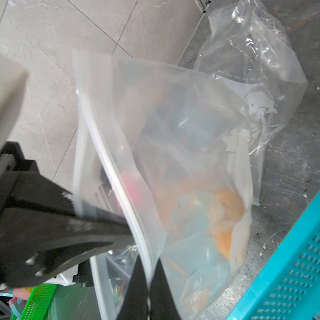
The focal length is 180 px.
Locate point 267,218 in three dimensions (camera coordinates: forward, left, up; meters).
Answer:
(0.298, -0.172, -0.089)

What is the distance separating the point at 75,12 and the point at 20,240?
1.864 ft

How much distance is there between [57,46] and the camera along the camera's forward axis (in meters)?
0.471

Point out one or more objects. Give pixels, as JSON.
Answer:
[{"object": "zipper bag", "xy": [181, 124]}]

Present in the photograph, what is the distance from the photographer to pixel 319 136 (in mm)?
281

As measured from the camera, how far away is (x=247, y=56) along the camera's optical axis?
0.367 meters

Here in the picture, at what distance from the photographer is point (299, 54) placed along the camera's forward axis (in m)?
0.333

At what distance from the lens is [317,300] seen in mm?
233

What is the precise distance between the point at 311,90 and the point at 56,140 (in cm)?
64.0

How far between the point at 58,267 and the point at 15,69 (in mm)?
113

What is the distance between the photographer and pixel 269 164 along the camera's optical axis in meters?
0.318

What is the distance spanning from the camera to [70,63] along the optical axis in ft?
1.645

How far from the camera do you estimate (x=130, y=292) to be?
0.067 m

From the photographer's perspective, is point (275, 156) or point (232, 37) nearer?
point (275, 156)

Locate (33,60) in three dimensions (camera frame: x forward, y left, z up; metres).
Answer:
(0.457, 0.334, 0.244)

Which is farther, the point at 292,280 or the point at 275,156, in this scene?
the point at 275,156

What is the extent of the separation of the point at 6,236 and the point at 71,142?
1.837 ft

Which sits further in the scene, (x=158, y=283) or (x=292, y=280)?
(x=292, y=280)
